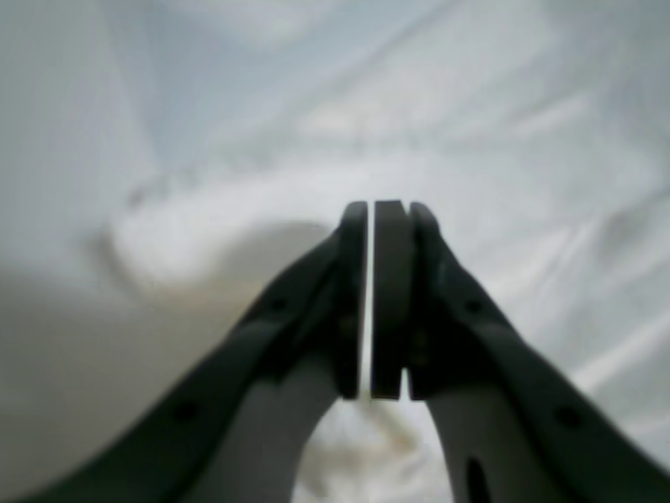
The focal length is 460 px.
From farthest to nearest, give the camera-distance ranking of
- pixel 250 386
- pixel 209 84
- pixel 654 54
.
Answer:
1. pixel 209 84
2. pixel 654 54
3. pixel 250 386

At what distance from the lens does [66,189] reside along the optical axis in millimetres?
209

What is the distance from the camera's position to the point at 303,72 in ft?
0.53

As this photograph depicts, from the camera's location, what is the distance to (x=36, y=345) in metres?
0.23

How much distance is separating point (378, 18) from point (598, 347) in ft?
0.43

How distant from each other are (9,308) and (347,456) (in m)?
0.18

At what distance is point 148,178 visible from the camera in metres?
0.19

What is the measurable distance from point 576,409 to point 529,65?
0.12 meters

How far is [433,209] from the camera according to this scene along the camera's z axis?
154 mm

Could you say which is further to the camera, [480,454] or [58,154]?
[58,154]

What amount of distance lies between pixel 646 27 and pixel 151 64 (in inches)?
6.74

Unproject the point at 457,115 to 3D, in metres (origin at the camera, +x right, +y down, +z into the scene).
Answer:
(0.041, -0.045, 0.149)

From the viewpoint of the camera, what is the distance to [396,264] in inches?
3.73

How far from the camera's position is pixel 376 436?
0.551 feet

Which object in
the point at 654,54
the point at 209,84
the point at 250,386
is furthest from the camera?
the point at 209,84

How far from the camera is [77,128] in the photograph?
0.20m

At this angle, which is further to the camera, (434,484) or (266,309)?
(434,484)

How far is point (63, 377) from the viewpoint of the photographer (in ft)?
0.74

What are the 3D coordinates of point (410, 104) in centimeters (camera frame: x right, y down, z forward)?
(2.6, -4.9, 15.3)

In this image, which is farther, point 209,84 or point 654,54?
point 209,84

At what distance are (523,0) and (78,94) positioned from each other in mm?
175

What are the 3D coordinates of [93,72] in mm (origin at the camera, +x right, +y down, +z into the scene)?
(-96, -72, 196)
